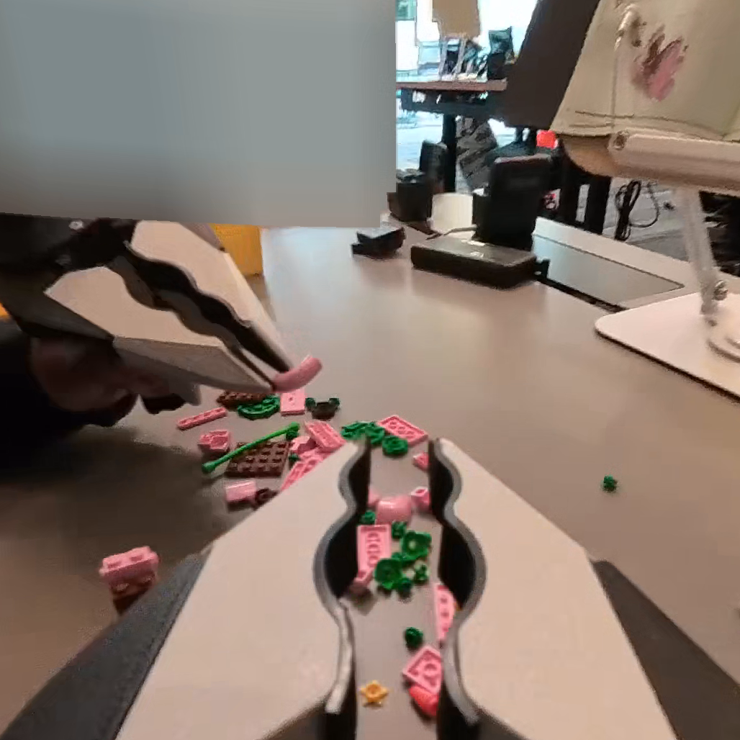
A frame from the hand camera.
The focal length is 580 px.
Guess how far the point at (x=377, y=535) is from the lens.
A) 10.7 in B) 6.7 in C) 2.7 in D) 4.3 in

A

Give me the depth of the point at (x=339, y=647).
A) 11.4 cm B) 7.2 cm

B

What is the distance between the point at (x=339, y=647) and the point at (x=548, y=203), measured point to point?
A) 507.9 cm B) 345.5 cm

B

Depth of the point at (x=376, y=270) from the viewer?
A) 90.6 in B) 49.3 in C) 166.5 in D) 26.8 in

D

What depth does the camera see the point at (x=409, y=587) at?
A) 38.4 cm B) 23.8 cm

B

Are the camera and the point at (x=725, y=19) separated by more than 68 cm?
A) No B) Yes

A

